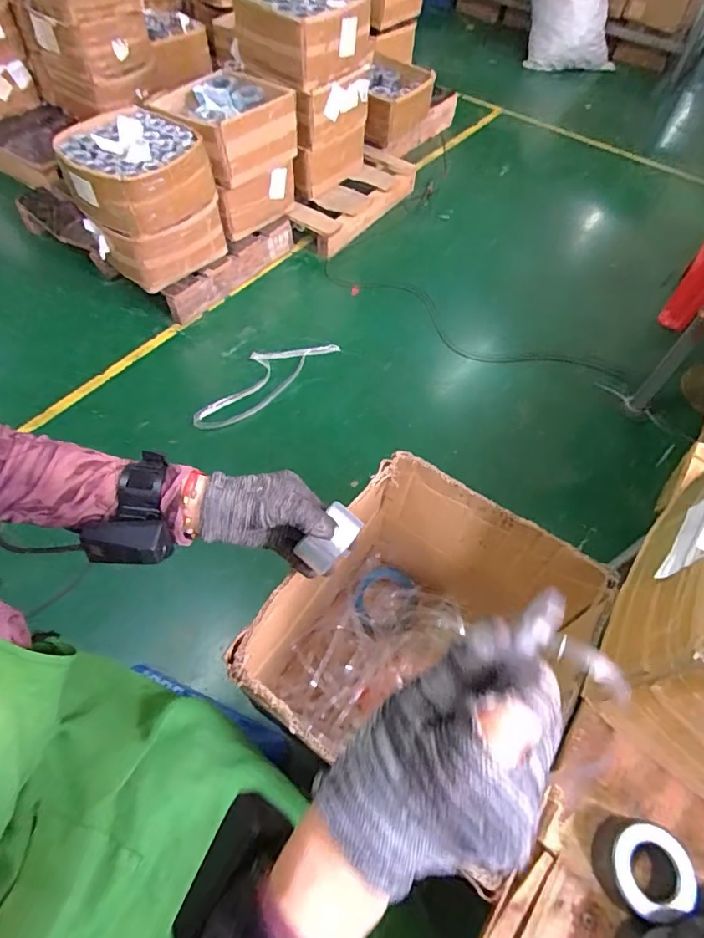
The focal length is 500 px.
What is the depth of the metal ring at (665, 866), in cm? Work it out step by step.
Endpoints: (592, 869), (695, 869)
Real span ≈ 8.0 cm
Span in pixels = 695 - 592 = 103 px
Distance = focal length · real span / span in pixels = 500 · 8.0 / 103 = 38.8 cm
